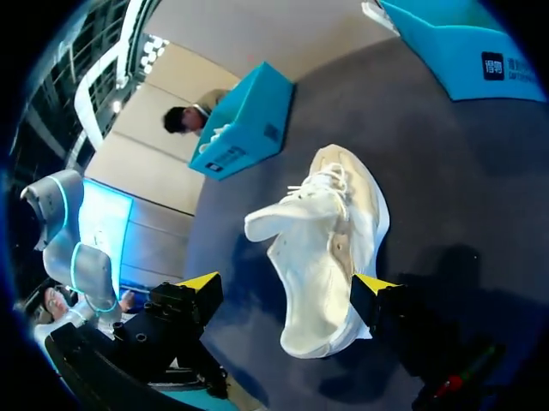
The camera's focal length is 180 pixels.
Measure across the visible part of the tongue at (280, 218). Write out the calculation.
True size ≈ 8.8 cm
Endpoints: (245, 230), (334, 200)
Size in the image = sqrt((334 - 245)^2 + (230 - 200)^2) = 94 px
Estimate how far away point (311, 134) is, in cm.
37.7
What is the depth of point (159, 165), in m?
1.65
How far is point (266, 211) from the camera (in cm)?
13.2
